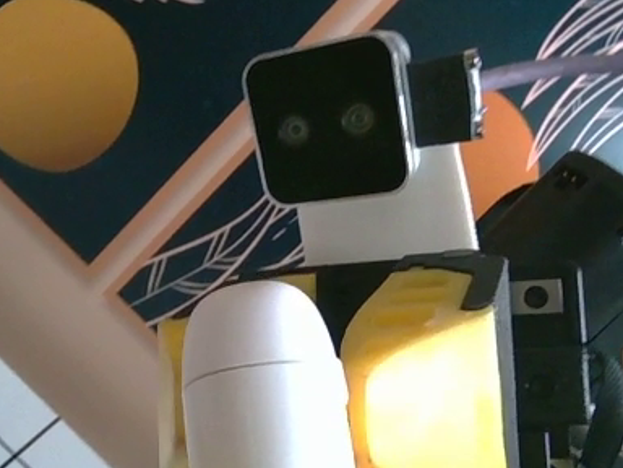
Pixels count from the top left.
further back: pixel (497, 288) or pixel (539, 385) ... Pixel (539, 385).
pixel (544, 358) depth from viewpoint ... 162 millimetres.
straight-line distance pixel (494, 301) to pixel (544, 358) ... 54 millimetres.
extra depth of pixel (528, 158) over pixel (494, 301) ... 550 millimetres.
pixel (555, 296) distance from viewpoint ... 170 millimetres.
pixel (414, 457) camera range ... 101 millimetres.
